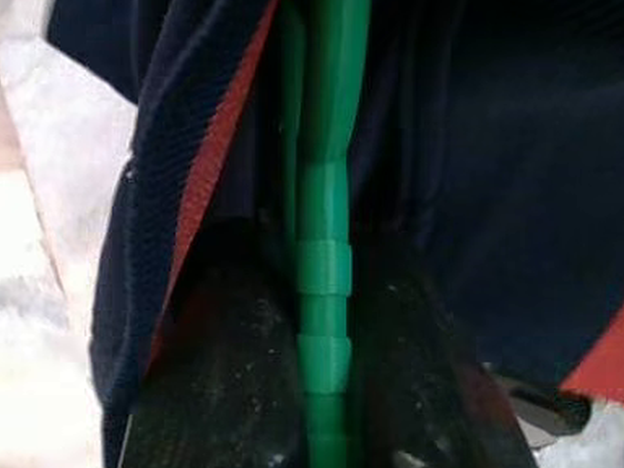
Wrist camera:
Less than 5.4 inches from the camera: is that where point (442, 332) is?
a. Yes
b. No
a
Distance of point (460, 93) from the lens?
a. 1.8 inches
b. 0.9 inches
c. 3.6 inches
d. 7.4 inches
c
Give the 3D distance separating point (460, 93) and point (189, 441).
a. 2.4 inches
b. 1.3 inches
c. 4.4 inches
a
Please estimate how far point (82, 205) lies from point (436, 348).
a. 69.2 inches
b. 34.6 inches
b
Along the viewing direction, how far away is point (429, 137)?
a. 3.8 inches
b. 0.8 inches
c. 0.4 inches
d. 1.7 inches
a
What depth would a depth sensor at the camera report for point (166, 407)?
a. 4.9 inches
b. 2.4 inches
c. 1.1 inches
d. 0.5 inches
b
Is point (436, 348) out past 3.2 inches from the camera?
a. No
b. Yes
a
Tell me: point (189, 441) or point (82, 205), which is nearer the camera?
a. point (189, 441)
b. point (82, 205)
a
